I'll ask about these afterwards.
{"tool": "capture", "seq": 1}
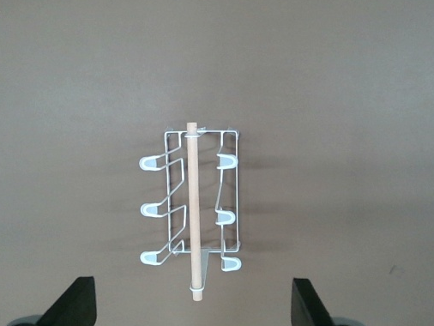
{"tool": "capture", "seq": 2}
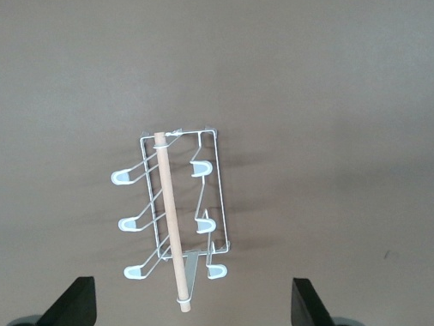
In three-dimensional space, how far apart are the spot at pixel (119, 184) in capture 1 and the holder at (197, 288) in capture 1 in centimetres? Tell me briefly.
About 27 cm apart.
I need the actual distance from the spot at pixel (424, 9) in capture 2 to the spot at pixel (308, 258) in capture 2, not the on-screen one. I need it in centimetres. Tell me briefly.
roughly 47 cm
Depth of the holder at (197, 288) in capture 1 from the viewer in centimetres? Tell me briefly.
Its depth is about 46 cm.
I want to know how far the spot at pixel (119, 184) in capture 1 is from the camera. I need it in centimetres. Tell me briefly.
63 cm from the camera.
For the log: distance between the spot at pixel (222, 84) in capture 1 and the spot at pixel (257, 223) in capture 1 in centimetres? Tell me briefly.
About 26 cm.
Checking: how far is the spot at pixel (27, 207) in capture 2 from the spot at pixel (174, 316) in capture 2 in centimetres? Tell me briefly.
Roughly 35 cm in a straight line.
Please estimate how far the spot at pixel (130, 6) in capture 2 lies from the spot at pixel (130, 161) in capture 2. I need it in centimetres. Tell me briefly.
Looks like 26 cm.
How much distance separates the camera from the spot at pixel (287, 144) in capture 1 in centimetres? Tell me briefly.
Roughly 61 cm from the viewpoint.
